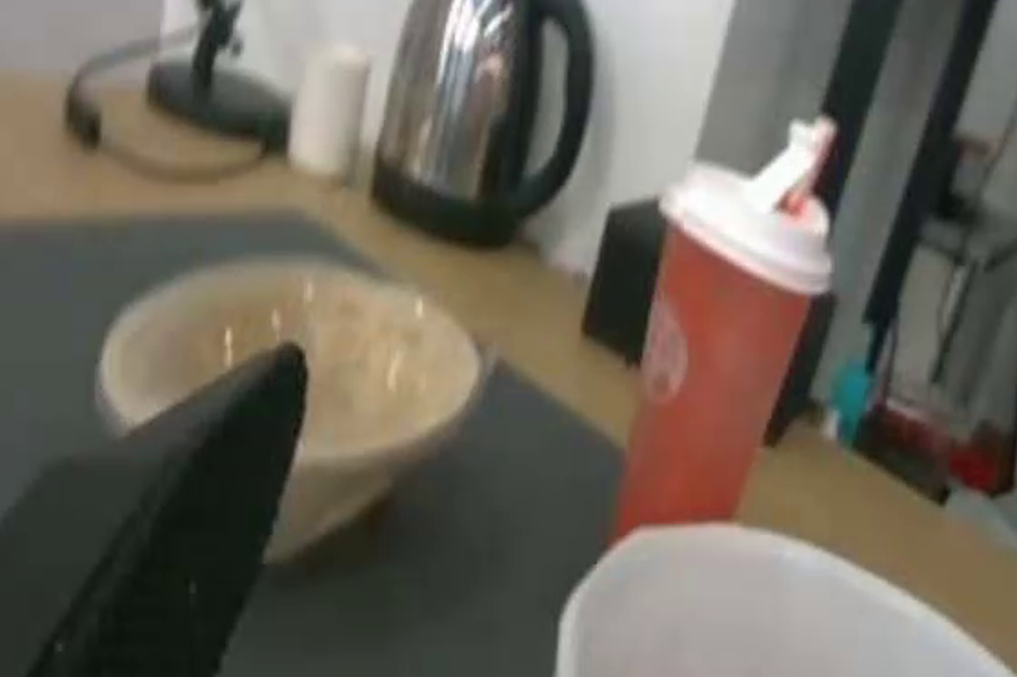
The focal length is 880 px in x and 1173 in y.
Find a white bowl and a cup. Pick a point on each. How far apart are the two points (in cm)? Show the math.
White bowl: at (745, 632), depth ~ 40.3 cm
Cup: at (745, 268), depth ~ 41.0 cm
Gap in the image plane ~ 12.5 cm
Depth gap = 41.0 - 40.3 = 0.7 cm
Distance = sqrt(gap in the image plane**2 + depth gap**2) = sqrt(12.5**2 + 0.7**2) = 12.5 cm
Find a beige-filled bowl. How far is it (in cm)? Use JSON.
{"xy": [393, 368], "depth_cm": 53.2}
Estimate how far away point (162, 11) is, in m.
1.30
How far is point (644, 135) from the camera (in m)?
0.91
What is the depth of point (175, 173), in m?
0.79
